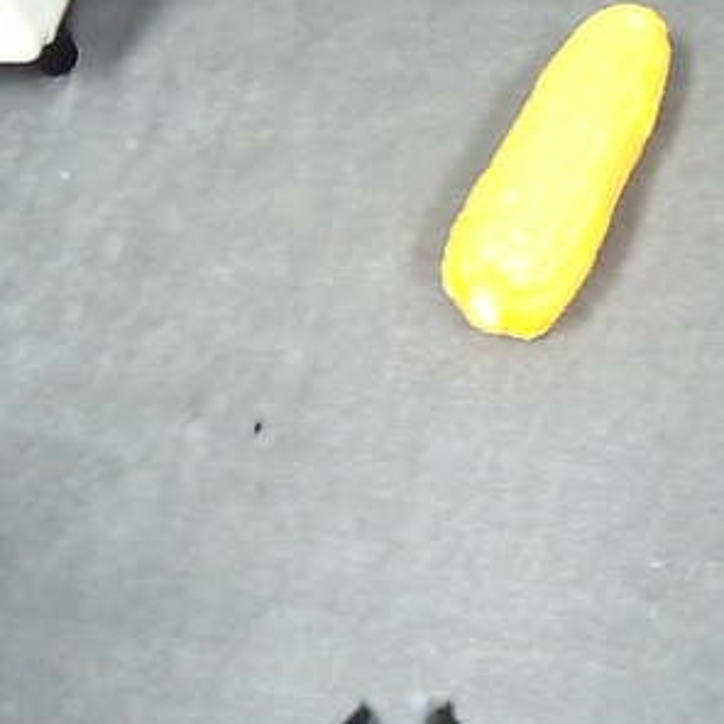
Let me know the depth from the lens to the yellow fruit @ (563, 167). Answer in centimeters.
That's 33.9 cm.

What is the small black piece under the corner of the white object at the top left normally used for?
Supporting it off the surface

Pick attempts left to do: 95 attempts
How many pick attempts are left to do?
95 attempts

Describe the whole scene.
A bright yellow, elongated object that looks like a vegetable or fruit lies on a plain grey surface at the upper right. Part of a white object with a black foot shows in the top left corner, and two dark tips poke in at the bottom edge. The rest of the surface is mostly bare, apart from a few tiny specks.

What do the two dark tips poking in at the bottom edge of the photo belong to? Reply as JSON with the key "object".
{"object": "gripper"}

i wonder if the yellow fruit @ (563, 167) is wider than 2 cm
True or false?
True

